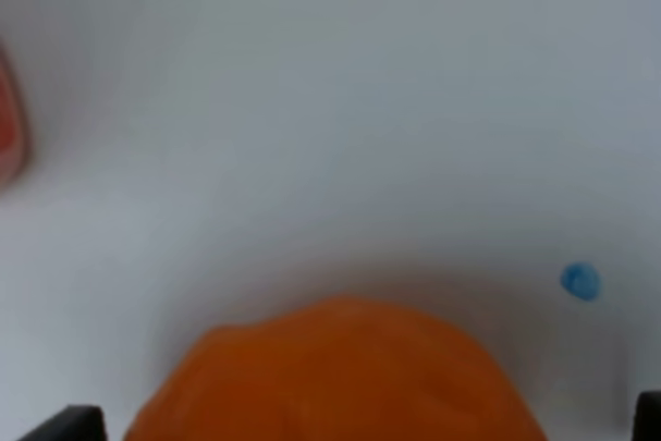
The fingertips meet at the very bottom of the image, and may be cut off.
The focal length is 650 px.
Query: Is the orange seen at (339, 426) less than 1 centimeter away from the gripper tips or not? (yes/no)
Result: No.
